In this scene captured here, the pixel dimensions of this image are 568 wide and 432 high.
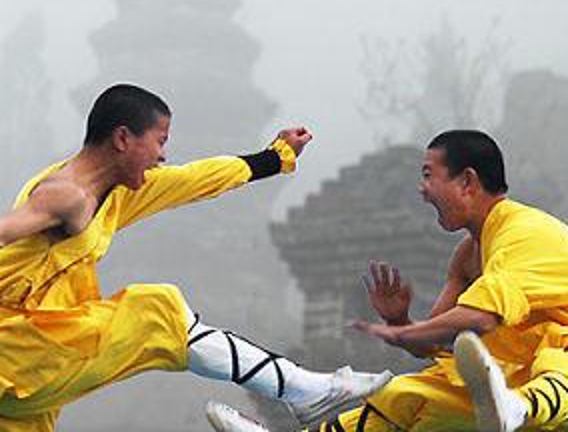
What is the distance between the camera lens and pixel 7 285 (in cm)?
1294

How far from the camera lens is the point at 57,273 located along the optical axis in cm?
1298

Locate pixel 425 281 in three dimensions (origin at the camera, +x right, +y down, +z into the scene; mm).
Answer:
(1394, 643, 34719)

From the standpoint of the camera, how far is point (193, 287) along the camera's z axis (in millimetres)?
65672

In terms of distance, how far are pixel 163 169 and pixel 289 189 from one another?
2558 inches

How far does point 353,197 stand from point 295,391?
22522 mm

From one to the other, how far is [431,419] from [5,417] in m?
1.61

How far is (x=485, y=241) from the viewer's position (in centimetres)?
1322

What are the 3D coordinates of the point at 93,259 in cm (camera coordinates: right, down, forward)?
(-71, 16, 1314)

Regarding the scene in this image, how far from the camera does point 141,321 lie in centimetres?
1298

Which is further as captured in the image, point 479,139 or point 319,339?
point 319,339

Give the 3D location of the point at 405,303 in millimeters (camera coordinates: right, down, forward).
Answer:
(453, 326, 13163)

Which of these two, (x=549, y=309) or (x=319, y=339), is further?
(x=319, y=339)

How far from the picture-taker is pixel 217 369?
13033 mm

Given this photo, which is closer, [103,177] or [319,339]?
[103,177]

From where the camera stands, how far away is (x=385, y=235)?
35.0 metres

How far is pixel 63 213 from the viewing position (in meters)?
12.8

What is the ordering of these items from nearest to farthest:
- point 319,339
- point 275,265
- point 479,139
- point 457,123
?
point 479,139
point 319,339
point 457,123
point 275,265

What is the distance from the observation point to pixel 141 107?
1286 centimetres

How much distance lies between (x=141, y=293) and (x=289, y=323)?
155 feet

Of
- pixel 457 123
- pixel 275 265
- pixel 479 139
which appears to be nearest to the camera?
pixel 479 139

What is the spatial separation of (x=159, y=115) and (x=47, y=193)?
1.67 feet

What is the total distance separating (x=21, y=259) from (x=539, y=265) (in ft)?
6.26
